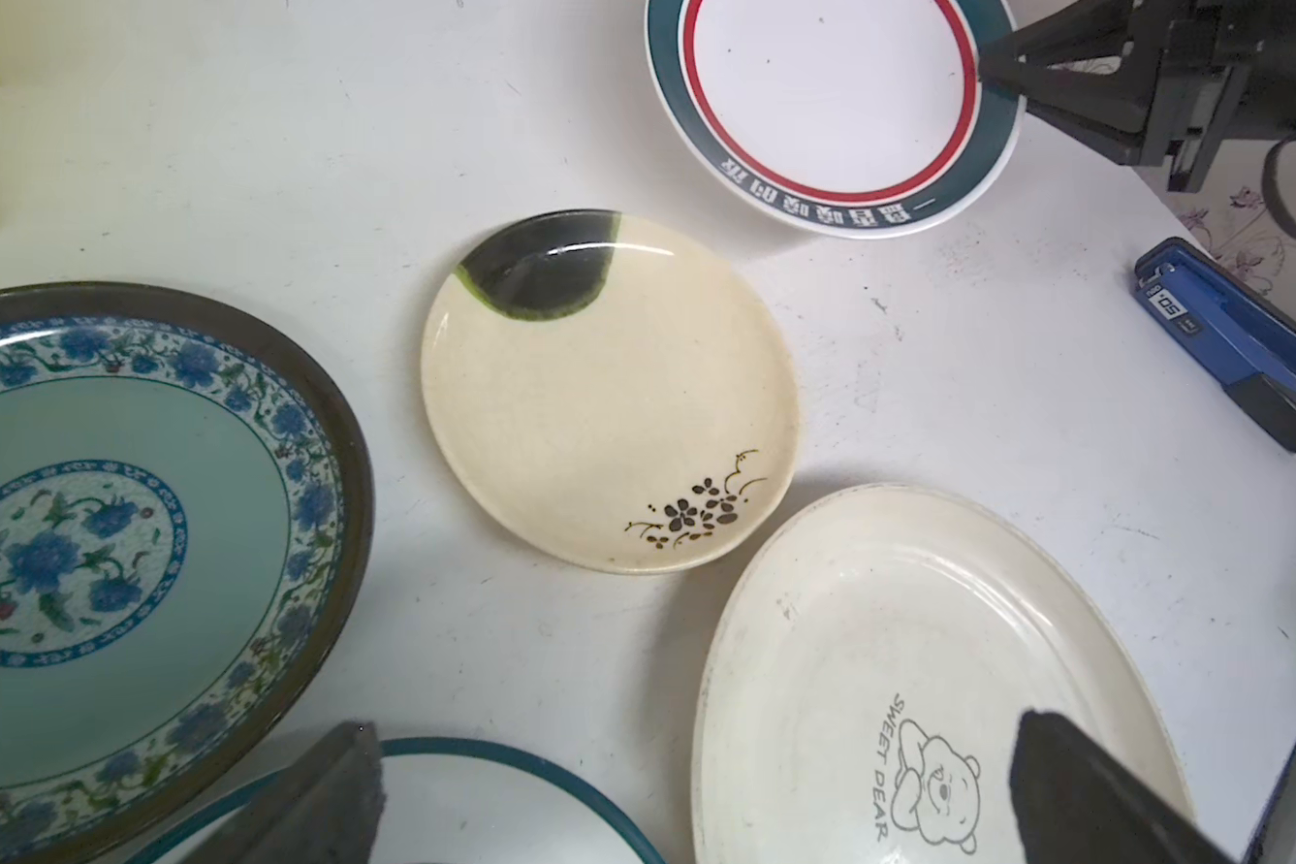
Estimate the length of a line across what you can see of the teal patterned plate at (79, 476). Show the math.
Physical size ≈ 14.9 cm
Opposite edges: (78, 284), (78, 863)
Size in the image = 863 − 284 = 579 px
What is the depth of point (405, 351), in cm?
24.7
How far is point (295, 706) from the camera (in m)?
0.18
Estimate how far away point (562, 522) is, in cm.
23.0
